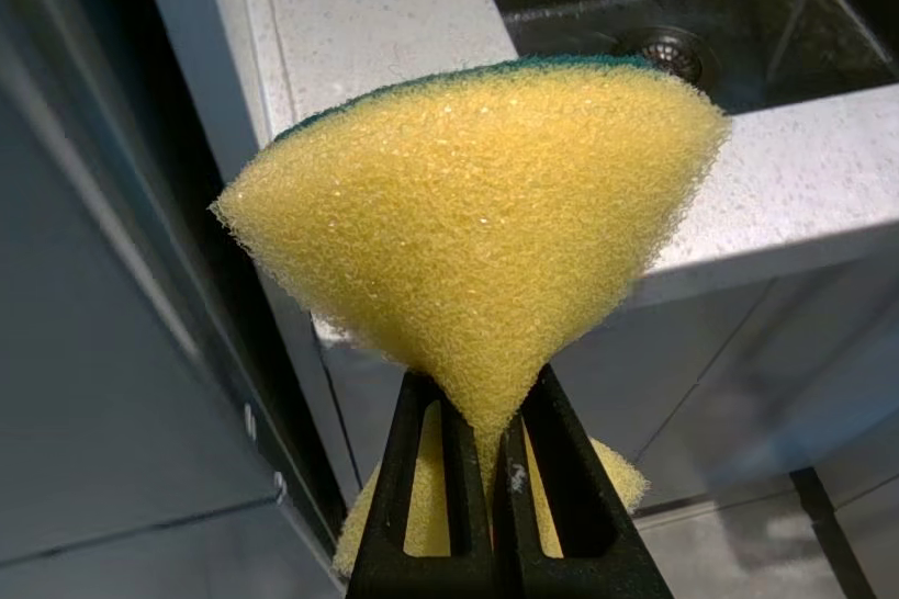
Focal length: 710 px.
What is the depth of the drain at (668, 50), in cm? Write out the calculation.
Physical size ≈ 10.9 cm
Edges: (626, 33), (715, 69)
Size in pixels = √((715 - 626)² + (69 - 33)²) = 96 px
Depth = focal length · physical size / size in pixels = 710 · 10.9 / 96 = 80.6 cm
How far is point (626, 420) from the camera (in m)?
0.655
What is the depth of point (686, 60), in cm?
79.1
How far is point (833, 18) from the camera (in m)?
0.792
